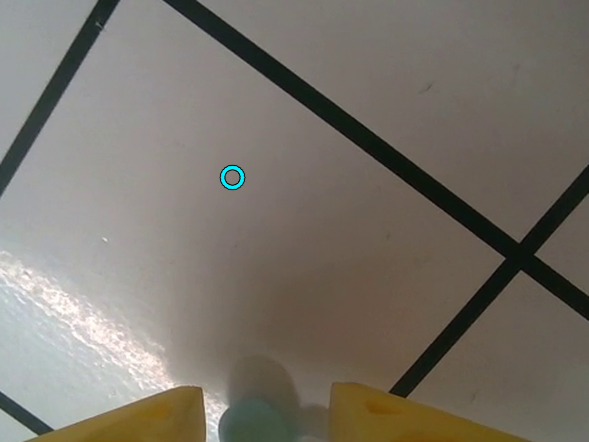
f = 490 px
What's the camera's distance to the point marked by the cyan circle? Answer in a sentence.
Looking through the camera, the point marked by the cyan circle is about 4.0 inches away.
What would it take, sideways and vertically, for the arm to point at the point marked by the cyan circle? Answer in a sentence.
The lateral and vertical move bringing the gripper in line with the point marked by the cyan circle is 0.3 inches left and 1.4 inches up.
